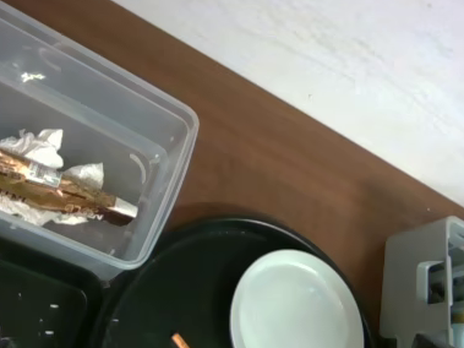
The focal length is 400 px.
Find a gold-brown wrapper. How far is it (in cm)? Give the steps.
Pixel: (17, 178)
Opposite edges: (33, 207), (48, 168)
Apparent size = sqrt((48 - 33)^2 + (207 - 168)^2) = 42 px
Actual size: about 4.0 cm
Depth = focal length * actual size / apparent size = 400 * 4.0 / 42 = 38.1 cm
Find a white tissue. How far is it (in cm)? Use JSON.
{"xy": [37, 148], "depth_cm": 38.0}
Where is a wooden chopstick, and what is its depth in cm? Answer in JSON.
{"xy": [178, 340], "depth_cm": 42.6}
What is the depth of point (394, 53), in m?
0.524
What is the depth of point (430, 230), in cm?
55.0
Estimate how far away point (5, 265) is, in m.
0.377
